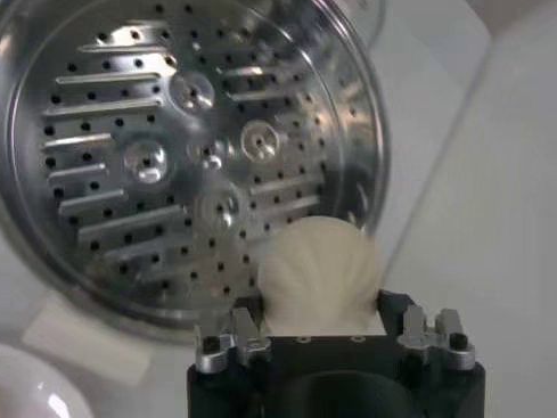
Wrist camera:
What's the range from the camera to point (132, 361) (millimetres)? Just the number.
274
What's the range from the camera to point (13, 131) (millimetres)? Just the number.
274
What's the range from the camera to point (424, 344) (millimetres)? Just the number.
151
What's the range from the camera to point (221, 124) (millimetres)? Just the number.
357
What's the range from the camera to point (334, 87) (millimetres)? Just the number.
374
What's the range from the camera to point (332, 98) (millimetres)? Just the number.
380
